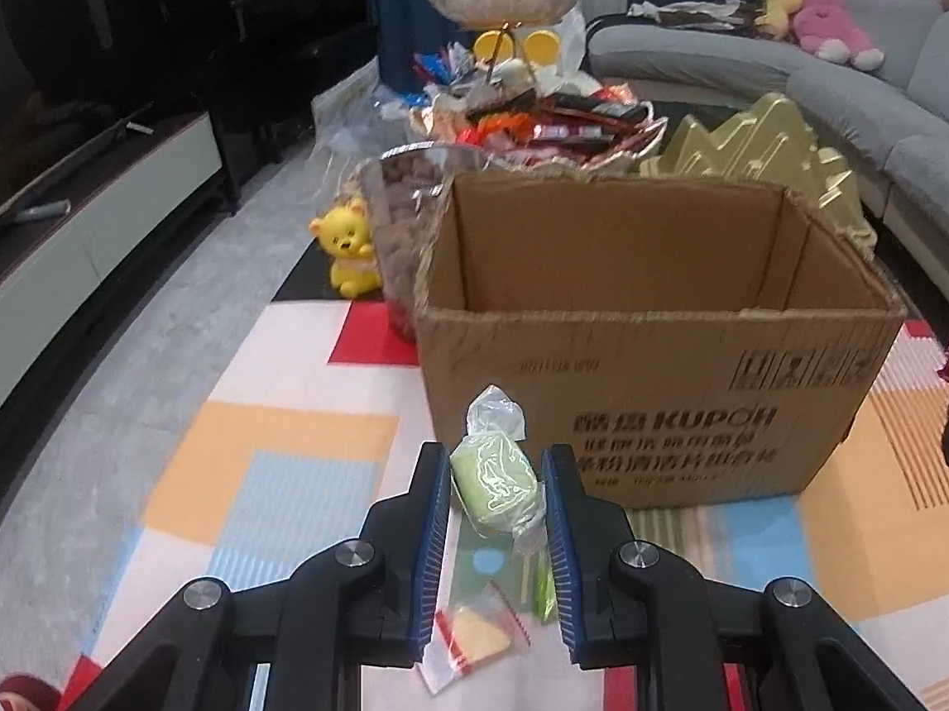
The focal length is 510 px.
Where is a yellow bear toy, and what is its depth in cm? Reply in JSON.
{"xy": [342, 231], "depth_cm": 44.3}
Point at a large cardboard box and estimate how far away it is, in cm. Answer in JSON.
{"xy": [692, 332], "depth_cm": 19.4}
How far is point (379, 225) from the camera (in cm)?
35.6
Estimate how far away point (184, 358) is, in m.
1.04
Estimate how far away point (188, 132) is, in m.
1.28
